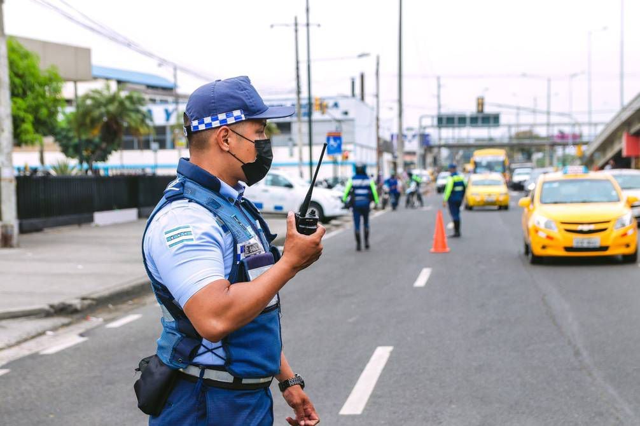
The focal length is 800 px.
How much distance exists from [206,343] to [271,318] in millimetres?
228

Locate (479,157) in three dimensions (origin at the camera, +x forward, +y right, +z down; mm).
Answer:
(63500, 12724, -4445)

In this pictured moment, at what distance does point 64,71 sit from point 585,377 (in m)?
32.5

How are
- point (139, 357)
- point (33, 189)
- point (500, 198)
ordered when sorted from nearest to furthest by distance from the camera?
point (139, 357), point (33, 189), point (500, 198)

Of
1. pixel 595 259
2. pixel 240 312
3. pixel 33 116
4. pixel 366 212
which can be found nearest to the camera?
pixel 240 312

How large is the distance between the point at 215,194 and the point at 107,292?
8790 millimetres

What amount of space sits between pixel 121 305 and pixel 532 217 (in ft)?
23.7

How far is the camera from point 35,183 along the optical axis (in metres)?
20.2

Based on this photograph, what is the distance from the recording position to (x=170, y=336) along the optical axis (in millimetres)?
2506

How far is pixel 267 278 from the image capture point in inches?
91.2

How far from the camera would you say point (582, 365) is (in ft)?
21.7

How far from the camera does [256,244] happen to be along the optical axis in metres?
2.51

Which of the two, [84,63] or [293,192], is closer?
[293,192]

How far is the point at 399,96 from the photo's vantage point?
5466cm

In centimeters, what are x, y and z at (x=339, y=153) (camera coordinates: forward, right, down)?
(3141, 77, -235)

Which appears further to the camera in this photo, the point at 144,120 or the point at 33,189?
the point at 144,120

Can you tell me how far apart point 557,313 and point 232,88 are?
7.30 meters

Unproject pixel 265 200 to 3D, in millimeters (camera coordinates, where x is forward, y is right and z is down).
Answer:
(28000, -1915, -437)

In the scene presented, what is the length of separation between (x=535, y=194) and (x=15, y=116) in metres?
17.1

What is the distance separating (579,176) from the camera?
49.2 feet

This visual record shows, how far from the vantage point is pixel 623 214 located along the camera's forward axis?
1341 cm

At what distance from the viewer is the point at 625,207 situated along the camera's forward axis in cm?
1377

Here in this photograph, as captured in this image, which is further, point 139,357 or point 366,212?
point 366,212
